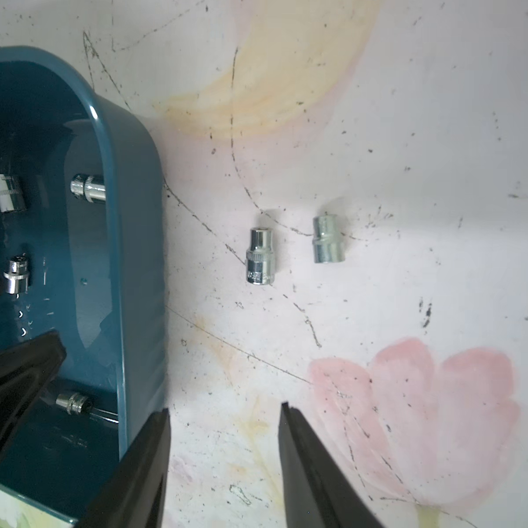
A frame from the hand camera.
Operator: What side-to-side motion aligns the claw with the small chrome steel socket located at (258,255)?
Robot: Should be 20 mm to the right.
Operator: Along the gripper's pointing direction, how far is the fingertip plane from the small chrome steel socket located at (258,255)?
Robot: That'd be 85 mm.
Operator: As seen by the hand camera, should the hand move up or down to line up on the small chrome steel socket located at (258,255)?
Robot: Up, toward the small chrome steel socket located at (258,255).
